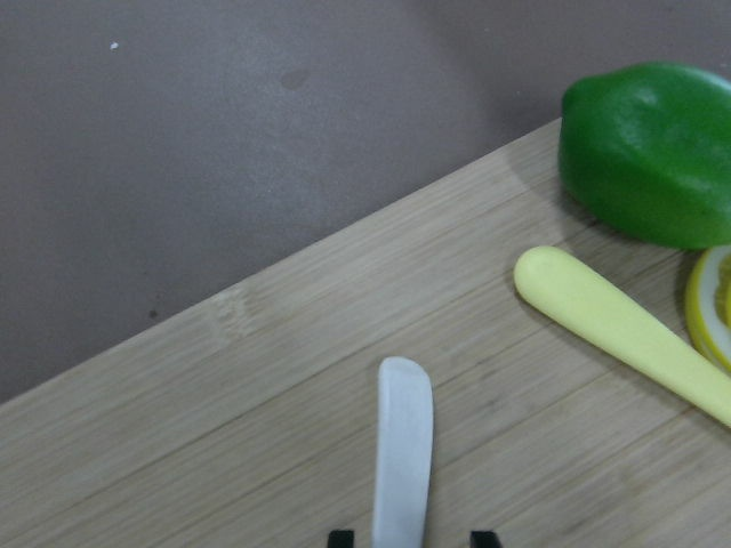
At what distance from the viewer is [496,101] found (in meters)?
0.220

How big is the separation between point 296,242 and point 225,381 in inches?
2.35

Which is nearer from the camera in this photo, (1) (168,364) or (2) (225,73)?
(1) (168,364)

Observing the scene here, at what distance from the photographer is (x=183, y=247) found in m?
0.204

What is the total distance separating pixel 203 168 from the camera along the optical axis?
0.701 feet

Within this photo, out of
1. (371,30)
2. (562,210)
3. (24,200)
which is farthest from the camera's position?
(371,30)

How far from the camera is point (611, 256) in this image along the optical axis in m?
0.183

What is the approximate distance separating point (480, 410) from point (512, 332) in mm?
28

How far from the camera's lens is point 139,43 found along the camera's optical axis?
0.230 metres

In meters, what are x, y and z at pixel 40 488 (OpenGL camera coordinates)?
(-0.103, -0.068, -0.166)

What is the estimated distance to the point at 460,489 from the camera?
6.46 inches

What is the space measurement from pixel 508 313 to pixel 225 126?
0.136 metres

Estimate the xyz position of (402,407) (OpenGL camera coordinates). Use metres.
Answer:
(0.011, -0.042, -0.163)

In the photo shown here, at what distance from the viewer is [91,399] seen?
0.173 metres

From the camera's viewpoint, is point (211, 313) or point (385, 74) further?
point (385, 74)

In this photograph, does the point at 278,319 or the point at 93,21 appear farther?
the point at 93,21

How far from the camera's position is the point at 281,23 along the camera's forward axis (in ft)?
0.762

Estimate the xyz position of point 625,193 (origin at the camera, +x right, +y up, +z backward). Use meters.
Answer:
(0.076, 0.023, -0.154)

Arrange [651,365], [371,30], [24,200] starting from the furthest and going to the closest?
1. [371,30]
2. [24,200]
3. [651,365]

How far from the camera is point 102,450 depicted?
169mm

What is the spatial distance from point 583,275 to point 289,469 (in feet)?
0.371

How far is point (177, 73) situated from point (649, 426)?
0.225 m

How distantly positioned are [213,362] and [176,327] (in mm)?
18
